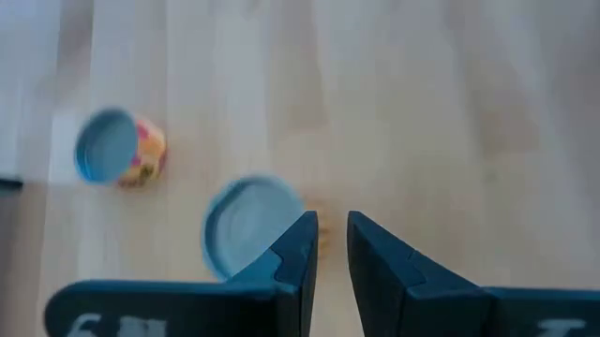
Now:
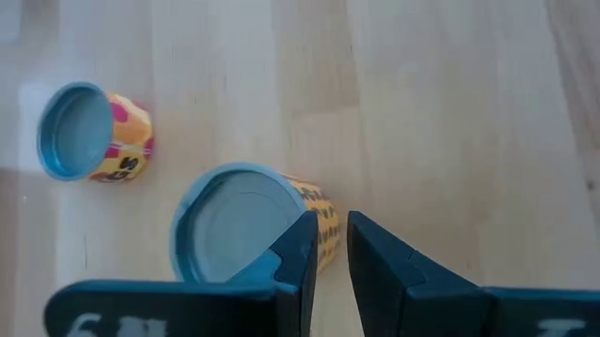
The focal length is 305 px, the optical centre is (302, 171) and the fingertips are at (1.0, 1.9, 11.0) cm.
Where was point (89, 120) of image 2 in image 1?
[117, 136]
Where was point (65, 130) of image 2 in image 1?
[97, 145]
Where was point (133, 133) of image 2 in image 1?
[152, 146]
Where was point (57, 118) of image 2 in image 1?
[91, 135]
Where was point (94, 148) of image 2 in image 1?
[121, 158]
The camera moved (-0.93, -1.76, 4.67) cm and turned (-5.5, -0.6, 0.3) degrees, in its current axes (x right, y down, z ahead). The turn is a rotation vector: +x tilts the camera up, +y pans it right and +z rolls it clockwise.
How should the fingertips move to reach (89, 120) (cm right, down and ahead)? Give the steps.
Same point in image 1: (117, 136)
Lens distortion: small
With the camera's turn undone = (117, 136) rotated by (5.5, 0.6, -0.3) degrees = (118, 107)
Disparity in x = 118 - 89 = 29 px
Pixels from centre = 118 - 302 = -184 px
Depth = (focal length × move right - pixels from centre × move ahead) / disparity = (305 × (-0.93) - (-184) × 4.67) / 29 = (-283.65 - (-859.28)) / 29 = 575.63 / 29 = 19.8 cm
Right of the camera ≈ -14.0 cm
Down from the camera ≈ -3.4 cm
Offset = (right, down, depth) - fingertips = (-14.0, -3.4, 19.8) - (1.0, 1.9, 11.0) = (-15.0, -5.3, 8.8) cm
Between the fingers? no
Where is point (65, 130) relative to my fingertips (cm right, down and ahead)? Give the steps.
Same point in image 1: (97, 145)
Lens distortion: small
With the camera's turn undone = (97, 145) rotated by (5.5, 0.6, -0.3) degrees = (99, 117)
Disparity in x = 99 - 65 = 34 px
Pixels from centre = 99 - 302 = -203 px
Depth = (focal length × move right - pixels from centre × move ahead) / disparity = (305 × (-0.93) - (-203) × 4.67) / 34 = (-283.65 - (-948.01)) / 34 = 664.36 / 34 = 19.5 cm
Right of the camera ≈ -15.4 cm
Down from the camera ≈ -2.7 cm
Offset = (right, down, depth) - fingertips = (-15.4, -2.7, 19.5) - (1.0, 1.9, 11.0) = (-16.4, -4.6, 8.5) cm
Between the fingers? no
